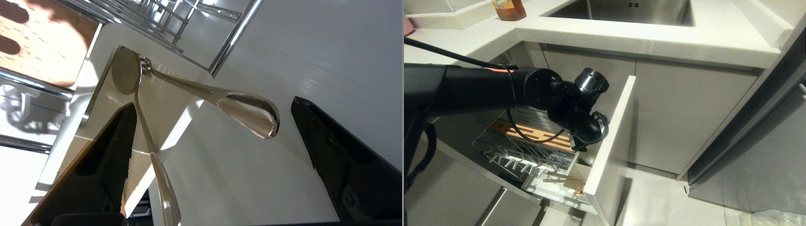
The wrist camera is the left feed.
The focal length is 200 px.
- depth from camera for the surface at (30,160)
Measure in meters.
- 0.763 m
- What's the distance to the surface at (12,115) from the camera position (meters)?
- 0.675 m
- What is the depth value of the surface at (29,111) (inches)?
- 26.9 in
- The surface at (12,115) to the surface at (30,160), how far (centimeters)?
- 18.8 cm
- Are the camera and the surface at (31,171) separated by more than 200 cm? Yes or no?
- no
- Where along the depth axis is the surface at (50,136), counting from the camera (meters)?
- 0.749 m
